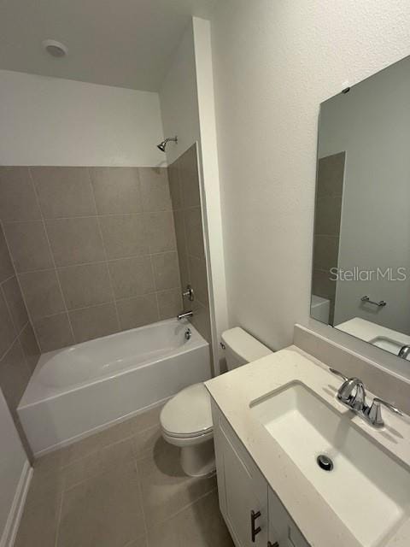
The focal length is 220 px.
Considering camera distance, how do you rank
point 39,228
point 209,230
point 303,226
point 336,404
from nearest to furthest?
1. point 336,404
2. point 303,226
3. point 209,230
4. point 39,228

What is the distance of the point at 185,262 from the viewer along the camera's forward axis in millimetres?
2059

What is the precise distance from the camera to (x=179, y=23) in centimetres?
123

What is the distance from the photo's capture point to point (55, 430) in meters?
1.50

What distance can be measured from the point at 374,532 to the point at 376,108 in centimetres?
109

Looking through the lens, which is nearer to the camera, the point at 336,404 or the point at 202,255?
the point at 336,404

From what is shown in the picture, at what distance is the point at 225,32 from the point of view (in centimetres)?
112

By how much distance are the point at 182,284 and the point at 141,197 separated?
3.09 ft

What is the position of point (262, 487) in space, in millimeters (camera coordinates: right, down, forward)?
(158, 588, 596)

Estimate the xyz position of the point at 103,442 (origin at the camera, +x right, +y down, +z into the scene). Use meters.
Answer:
(-0.72, 1.20, 1.55)

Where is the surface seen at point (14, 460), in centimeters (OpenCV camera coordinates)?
(-109, 107, 124)

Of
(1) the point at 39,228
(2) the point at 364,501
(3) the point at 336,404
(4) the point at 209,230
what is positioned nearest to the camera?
(2) the point at 364,501

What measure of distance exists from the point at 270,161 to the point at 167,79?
133 centimetres

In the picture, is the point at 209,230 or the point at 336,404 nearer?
the point at 336,404

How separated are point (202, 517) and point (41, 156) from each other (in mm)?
2577

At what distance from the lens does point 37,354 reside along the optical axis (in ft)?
6.12

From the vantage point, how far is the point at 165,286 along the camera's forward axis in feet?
7.54

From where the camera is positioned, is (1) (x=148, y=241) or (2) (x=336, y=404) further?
(1) (x=148, y=241)

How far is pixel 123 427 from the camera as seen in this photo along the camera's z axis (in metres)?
1.65

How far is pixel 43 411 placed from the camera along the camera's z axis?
56.9 inches

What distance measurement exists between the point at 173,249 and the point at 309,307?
1.56 meters

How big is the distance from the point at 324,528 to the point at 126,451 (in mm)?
1456

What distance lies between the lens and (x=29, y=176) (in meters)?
1.69
